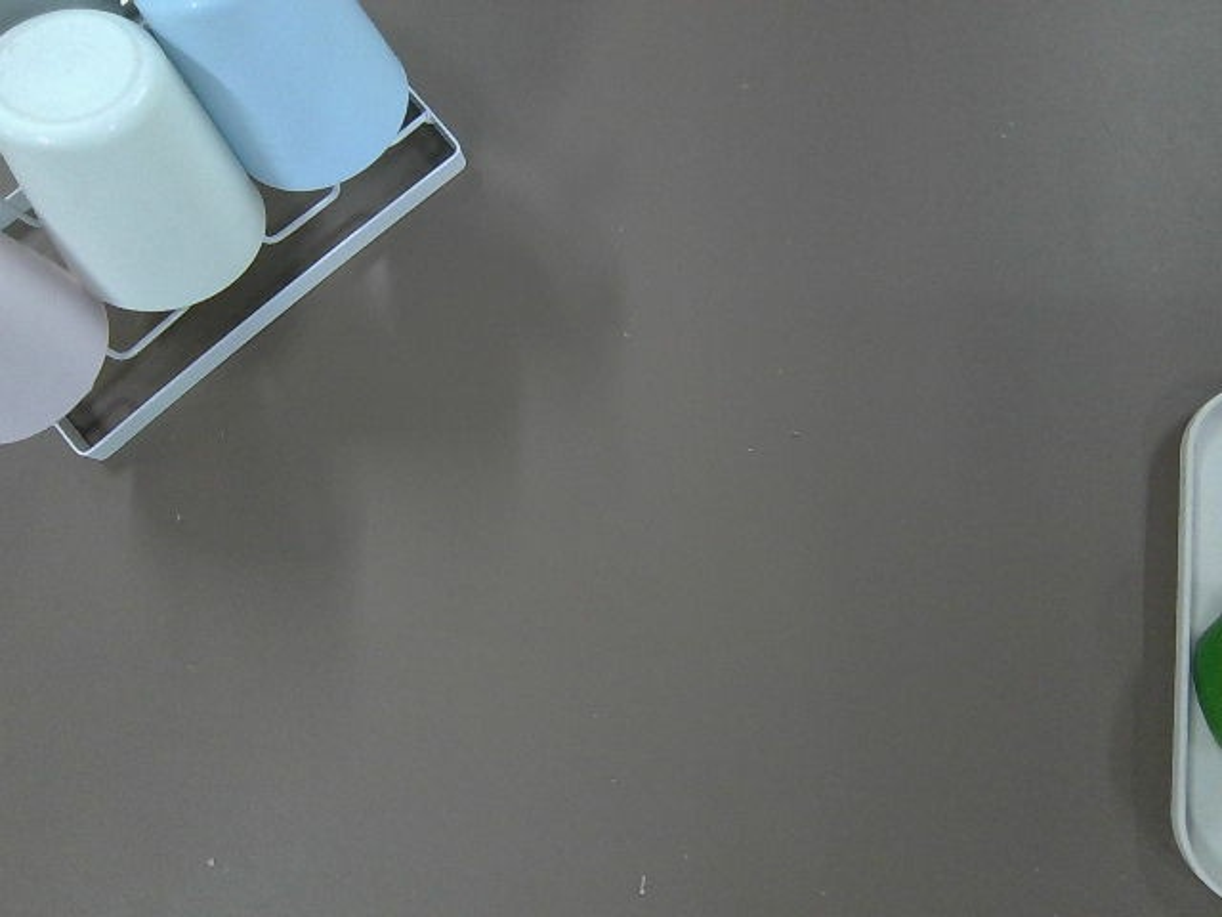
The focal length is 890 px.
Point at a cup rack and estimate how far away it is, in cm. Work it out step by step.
Pixel: (289, 295)
Endpoints: (55, 425), (434, 116)
Size in the image = √((434 − 55)² + (425 − 116)²) = 489 px
Actual size ≈ 23.0 cm
Distance = focal length × actual size / size in the image = 890 × 23.0 / 489 = 41.9 cm
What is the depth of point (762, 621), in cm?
39.4
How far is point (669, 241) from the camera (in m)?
0.423
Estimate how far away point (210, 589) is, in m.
0.405
